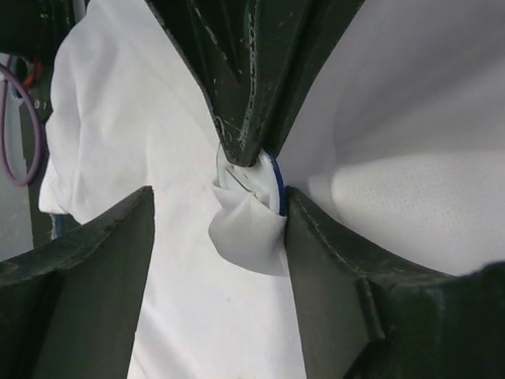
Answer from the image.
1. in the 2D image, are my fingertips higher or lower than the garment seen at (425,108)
lower
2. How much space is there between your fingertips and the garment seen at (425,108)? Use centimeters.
about 9.5 centimeters
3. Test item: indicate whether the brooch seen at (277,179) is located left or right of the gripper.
right
